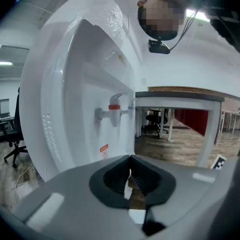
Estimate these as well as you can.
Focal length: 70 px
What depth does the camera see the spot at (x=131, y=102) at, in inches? 8.6 inches.
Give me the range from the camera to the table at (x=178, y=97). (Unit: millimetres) 247 millimetres.
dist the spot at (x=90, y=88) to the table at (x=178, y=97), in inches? 13.4 inches.
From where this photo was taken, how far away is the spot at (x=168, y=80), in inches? 64.8 inches.
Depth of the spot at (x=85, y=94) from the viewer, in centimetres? 12.3 centimetres.
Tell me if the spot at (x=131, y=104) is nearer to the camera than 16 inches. Yes.
